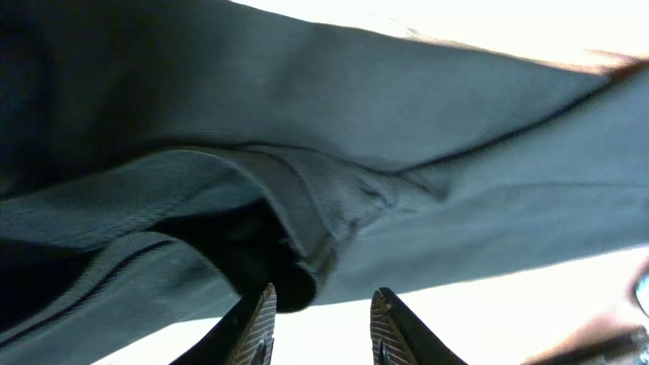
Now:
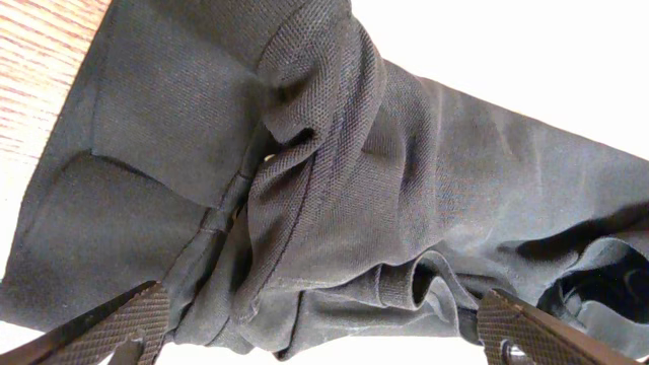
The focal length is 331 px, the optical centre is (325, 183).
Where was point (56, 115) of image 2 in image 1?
out of view
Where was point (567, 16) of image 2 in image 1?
out of view
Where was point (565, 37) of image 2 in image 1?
out of view
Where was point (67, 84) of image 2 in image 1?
out of view
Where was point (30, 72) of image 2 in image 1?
out of view
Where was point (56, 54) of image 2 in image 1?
out of view
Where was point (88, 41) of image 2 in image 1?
out of view
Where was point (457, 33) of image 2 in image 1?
out of view
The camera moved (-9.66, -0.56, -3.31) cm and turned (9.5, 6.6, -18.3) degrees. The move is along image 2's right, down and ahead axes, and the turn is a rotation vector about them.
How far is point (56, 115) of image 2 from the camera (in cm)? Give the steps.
In image 1: out of view, so can't triangulate
Estimated depth ≈ 12.1 cm
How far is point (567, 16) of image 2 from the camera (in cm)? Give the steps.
In image 1: out of view, so can't triangulate
Estimated depth ≈ 16.1 cm
